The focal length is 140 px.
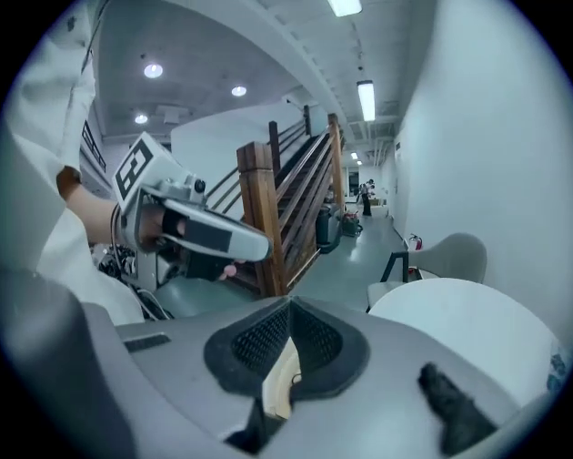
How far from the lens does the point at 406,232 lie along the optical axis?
6.025 ft

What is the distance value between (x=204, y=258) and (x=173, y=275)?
0.159 feet

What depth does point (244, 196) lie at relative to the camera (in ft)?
2.60

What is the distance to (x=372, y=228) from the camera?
114.88 inches

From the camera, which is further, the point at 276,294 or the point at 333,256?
the point at 333,256

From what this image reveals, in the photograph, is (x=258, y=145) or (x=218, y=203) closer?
(x=258, y=145)

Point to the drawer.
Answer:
(281, 383)

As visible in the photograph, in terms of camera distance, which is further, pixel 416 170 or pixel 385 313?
pixel 416 170

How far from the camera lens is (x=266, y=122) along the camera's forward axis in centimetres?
263.5

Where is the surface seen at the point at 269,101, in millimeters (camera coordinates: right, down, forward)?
(-441, -3084, 2594)

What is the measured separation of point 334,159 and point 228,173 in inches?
72.94

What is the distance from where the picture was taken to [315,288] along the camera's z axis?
1403 mm

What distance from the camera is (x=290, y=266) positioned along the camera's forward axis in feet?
4.49

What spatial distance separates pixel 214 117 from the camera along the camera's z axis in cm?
168.3

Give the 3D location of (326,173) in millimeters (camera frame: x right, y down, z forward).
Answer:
(646, -923, 2108)

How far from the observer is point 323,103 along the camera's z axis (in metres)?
1.70

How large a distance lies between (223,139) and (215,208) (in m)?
1.14

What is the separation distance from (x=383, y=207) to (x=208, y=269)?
193.52 inches
